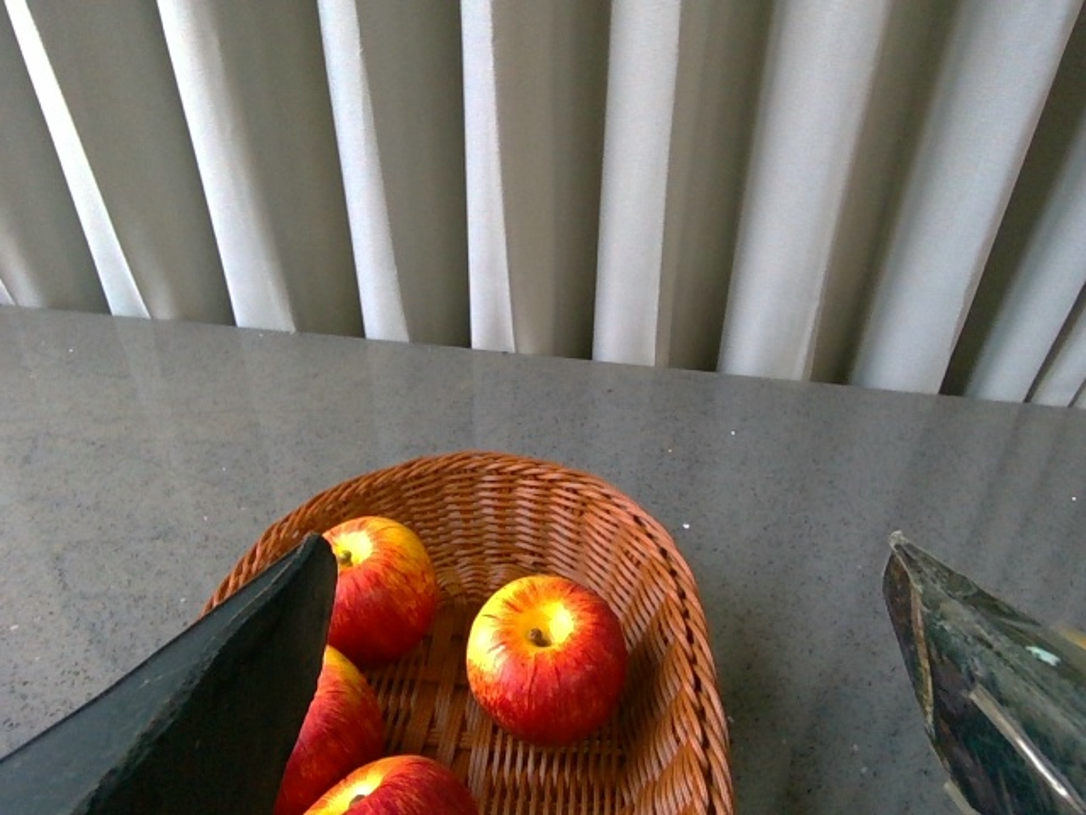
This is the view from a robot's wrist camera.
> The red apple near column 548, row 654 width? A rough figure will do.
~7 cm
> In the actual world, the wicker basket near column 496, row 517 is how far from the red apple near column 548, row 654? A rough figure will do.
~15 cm
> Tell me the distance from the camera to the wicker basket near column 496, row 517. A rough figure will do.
~42 cm
